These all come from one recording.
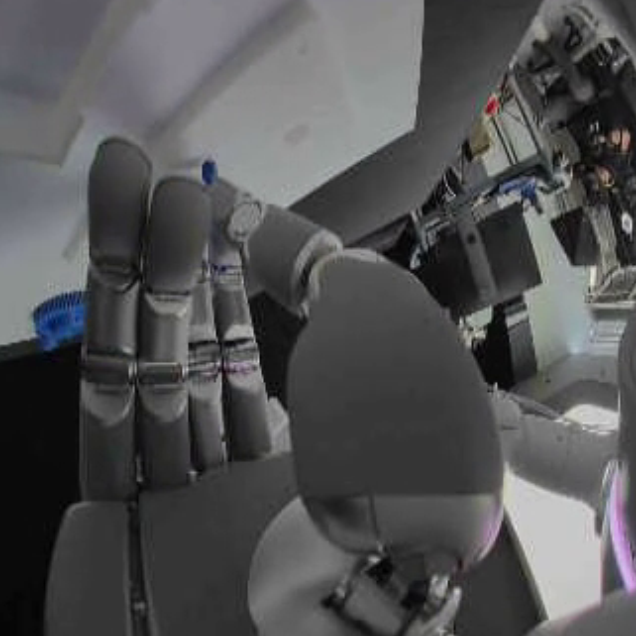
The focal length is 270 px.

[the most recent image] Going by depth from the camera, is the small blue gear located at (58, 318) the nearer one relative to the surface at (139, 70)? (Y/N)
N
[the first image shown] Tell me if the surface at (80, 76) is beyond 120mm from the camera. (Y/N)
N
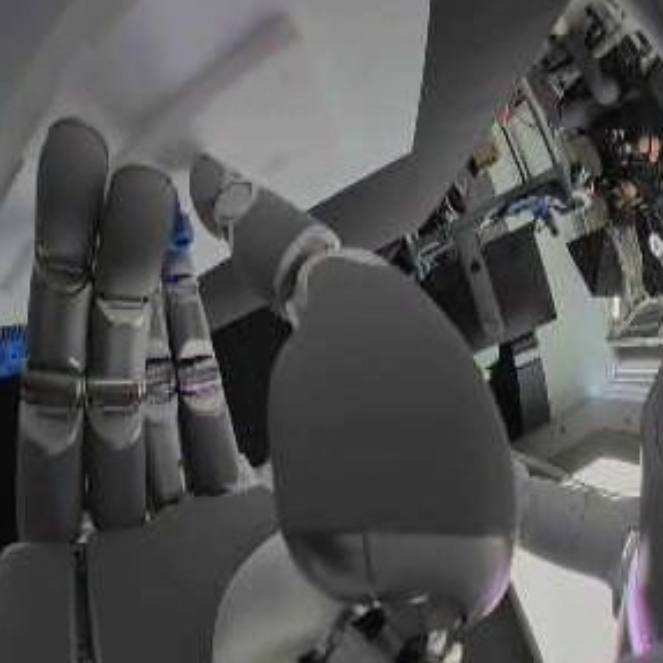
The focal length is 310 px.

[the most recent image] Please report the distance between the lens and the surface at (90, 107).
61mm
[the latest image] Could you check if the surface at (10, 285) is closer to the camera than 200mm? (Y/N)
Y
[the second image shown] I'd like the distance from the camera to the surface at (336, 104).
128mm
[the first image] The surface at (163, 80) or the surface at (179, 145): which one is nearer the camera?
the surface at (163, 80)
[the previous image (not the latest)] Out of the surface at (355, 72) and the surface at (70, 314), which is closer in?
the surface at (355, 72)
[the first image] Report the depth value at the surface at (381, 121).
176mm
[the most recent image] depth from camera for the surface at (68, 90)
51mm
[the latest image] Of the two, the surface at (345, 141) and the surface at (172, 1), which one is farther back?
the surface at (345, 141)
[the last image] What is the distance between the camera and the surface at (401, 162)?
248mm
